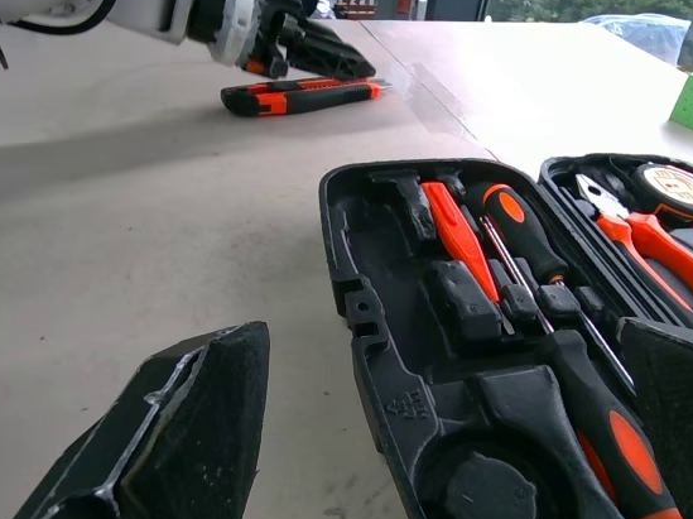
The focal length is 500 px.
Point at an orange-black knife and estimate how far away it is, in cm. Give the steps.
Pixel: (304, 97)
Opposite edges: (223, 102), (382, 89)
Apparent size = √((382 − 223)² + (102 − 89)²) = 160 px
Real size ≈ 14.3 cm
Distance from the camera = focal length × real size / apparent size = 500 × 14.3 / 160 = 44.7 cm
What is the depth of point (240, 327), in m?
0.091
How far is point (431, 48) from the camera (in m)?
0.588
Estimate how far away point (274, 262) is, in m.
0.291
